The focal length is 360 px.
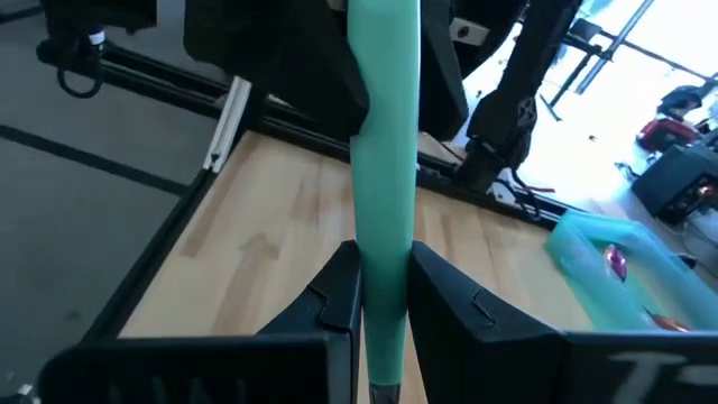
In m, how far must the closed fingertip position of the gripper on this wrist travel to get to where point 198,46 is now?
0.097

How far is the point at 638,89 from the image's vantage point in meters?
4.186

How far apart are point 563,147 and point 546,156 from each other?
0.486m

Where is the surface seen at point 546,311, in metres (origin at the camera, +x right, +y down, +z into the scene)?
(0.239, 0.138, 0.462)

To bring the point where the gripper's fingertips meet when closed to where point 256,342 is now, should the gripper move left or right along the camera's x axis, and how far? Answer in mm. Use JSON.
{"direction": "left", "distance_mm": 20}

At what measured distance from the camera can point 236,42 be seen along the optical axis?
11.5 centimetres

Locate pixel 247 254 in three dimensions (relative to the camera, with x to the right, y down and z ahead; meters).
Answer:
(-0.113, 0.052, 0.370)

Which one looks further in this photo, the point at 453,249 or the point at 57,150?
the point at 57,150

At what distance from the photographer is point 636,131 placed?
4058 mm

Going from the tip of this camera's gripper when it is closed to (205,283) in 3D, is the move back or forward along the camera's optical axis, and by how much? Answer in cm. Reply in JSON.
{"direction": "forward", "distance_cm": 22.2}

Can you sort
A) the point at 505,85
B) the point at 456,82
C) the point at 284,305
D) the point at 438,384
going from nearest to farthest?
the point at 438,384 < the point at 456,82 < the point at 284,305 < the point at 505,85

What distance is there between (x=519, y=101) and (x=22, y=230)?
51.99 inches

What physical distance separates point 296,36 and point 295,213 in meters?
0.354

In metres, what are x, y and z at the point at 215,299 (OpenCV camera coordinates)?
(-0.127, 0.086, 0.324)

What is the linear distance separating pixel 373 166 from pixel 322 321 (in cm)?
4.0

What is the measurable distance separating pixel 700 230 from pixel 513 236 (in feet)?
11.796

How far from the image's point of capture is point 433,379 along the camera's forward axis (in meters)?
0.079

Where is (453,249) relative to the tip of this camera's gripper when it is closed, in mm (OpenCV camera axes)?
(116, 44, 380)

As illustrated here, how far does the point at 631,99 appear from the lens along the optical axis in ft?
13.708

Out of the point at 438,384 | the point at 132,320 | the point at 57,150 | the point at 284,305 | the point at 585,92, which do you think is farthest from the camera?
the point at 585,92

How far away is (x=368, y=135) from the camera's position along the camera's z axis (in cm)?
8.7

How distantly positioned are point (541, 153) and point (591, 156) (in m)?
0.827

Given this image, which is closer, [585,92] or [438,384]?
[438,384]

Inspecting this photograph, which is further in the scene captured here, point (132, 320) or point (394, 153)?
point (132, 320)

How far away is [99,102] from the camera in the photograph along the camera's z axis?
5.063ft

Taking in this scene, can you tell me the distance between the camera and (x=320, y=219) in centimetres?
44.5

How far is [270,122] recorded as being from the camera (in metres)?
0.525
